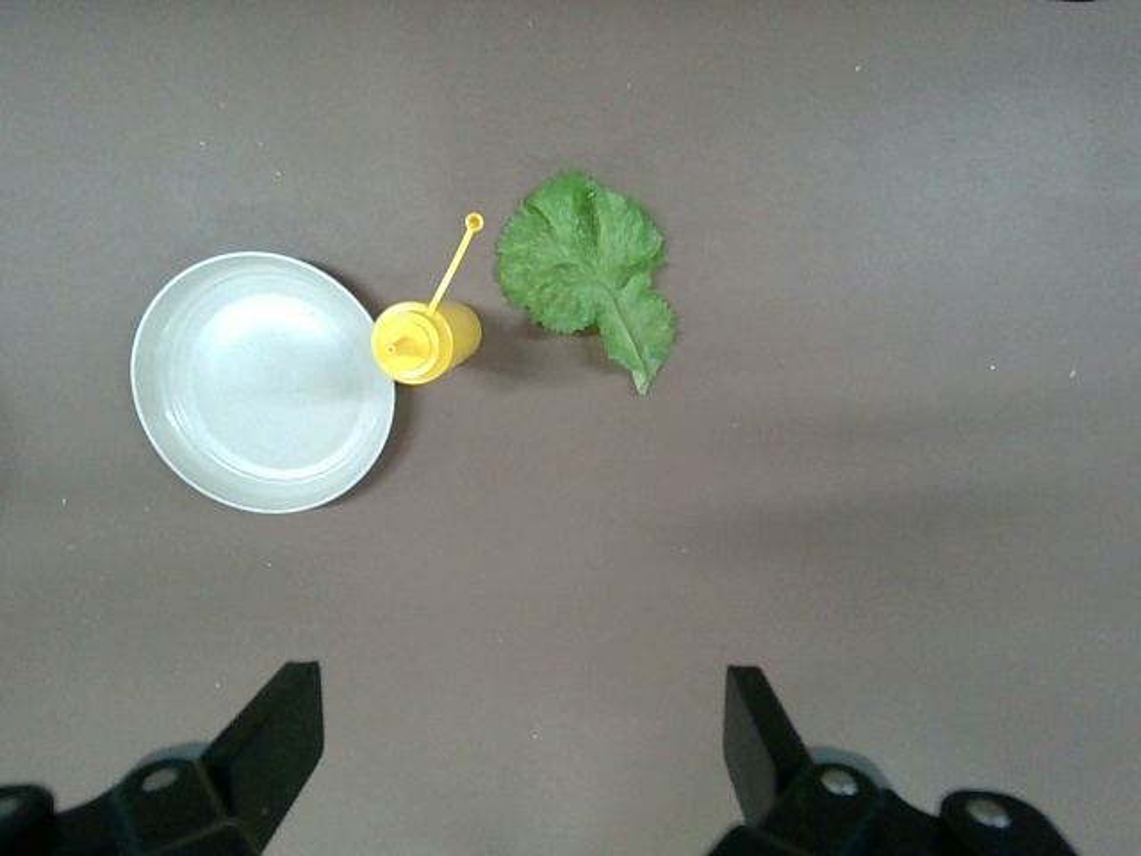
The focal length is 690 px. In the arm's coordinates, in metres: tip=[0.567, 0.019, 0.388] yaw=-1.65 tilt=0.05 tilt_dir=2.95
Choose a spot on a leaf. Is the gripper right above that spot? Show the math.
Leaf: at (580, 245)
Going straight down, the gripper lands at: (559, 425)
Offset right in the image: about 0.018 m
Offset up in the image: about 0.137 m
Image right, in the arm's axes = (cos(yaw), sin(yaw)) = (cos(-1.65), sin(-1.65)) = (-0.079, -0.997)
Image up, in the arm's axes = (-sin(yaw), cos(yaw)) = (0.997, -0.079)
Move = offset right * image right + offset up * image up = 0.018 * (-0.079, -0.997) + 0.137 * (0.997, -0.079) = (0.135, -0.029) m
New position = tip + move = (0.567, 0.019) + (0.135, -0.029) = (0.702, -0.010) m
Distance to move = sqrt(0.135^2 + (-0.029)^2) = 0.138 m
Lined up (within 0.02 m)? 0.138 >= 0.02, so no
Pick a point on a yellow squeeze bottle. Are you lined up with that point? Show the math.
Yellow squeeze bottle: at (421, 339)
Going straight down, the gripper lands at: (559, 425)
Offset right in the image: about -0.073 m
Offset up in the image: about 0.073 m
Image right, in the arm's axes = (cos(yaw), sin(yaw)) = (cos(-1.65), sin(-1.65)) = (-0.079, -0.997)
Image up, in the arm's axes = (-sin(yaw), cos(yaw)) = (0.997, -0.079)
Move = offset right * image right + offset up * image up = -0.073 * (-0.079, -0.997) + 0.073 * (0.997, -0.079) = (0.079, 0.067) m
New position = tip + move = (0.567, 0.019) + (0.079, 0.067) = (0.646, 0.086) m
Distance to move = sqrt(0.079^2 + 0.067^2) = 0.104 m
Lined up (within 0.02 m)? 0.104 >= 0.02, so no
